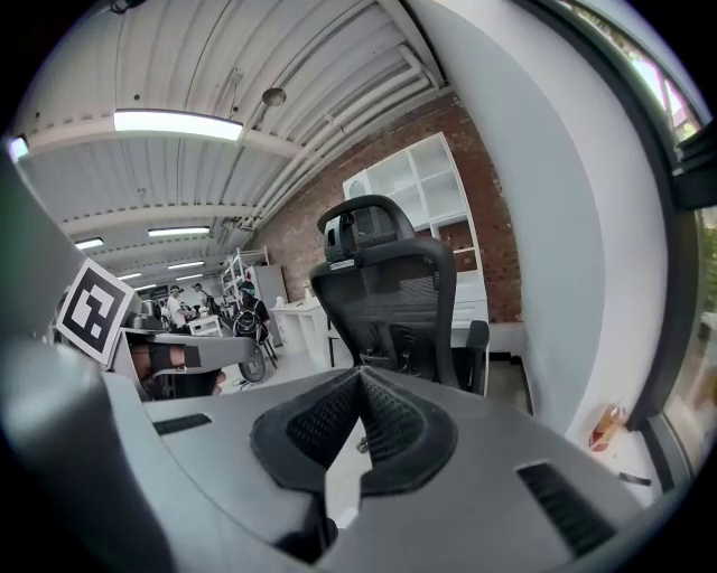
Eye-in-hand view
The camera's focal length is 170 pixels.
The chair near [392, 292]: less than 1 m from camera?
yes
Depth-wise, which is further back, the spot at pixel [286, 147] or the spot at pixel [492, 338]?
the spot at pixel [286, 147]
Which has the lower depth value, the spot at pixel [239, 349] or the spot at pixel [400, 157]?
the spot at pixel [239, 349]
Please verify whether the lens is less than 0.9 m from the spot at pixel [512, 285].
no
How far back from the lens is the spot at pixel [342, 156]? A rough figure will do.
1.9 m
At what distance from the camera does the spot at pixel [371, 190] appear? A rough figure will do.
1.4 m
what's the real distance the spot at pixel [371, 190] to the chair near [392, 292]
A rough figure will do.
1.2 m
